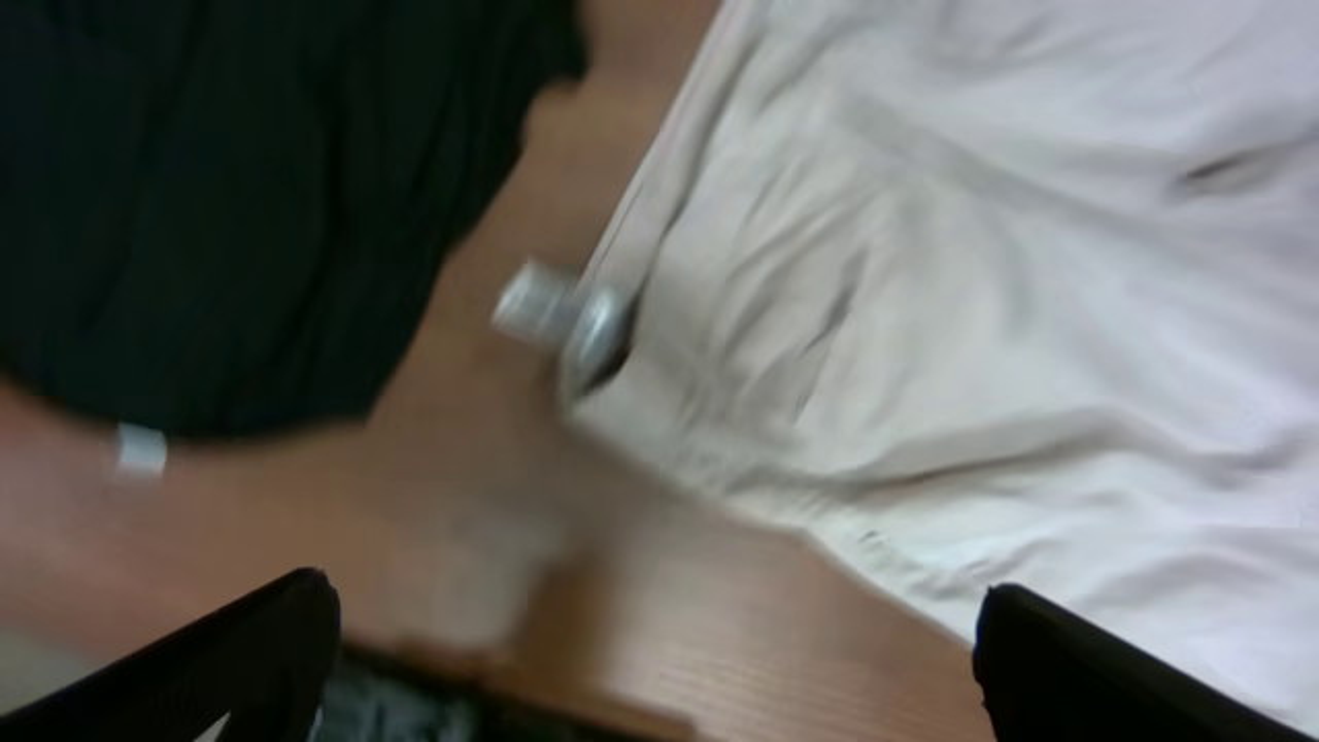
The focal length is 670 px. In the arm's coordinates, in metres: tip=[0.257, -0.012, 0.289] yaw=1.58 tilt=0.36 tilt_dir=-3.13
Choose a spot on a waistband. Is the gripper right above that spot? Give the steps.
Waistband: pixel (664, 203)
Spot straight below the gripper: (660, 383)
Gap right in the image ≈ 0.001 m
Gap up in the image ≈ 0.103 m
Image right, in the arm's axes = (cos(yaw), sin(yaw)) = (cos(1.58), sin(1.58)) = (-0.009, 1.000)
Image up, in the arm's axes = (-sin(yaw), cos(yaw)) = (-1.000, -0.009)
Move = gap right · image right + gap up · image up = 0.001 · (-0.009, 1.000) + 0.103 · (-1.000, -0.009) = (-0.103, 0.000) m
Goal = tip + move = (0.257, -0.012) + (-0.103, 0.000) = (0.154, -0.012) m
Length of the move = √((-0.103)² + 0.000²) = 0.103 m
Lined up (within 0.02 m)? 0.103 ≥ 0.02, so no
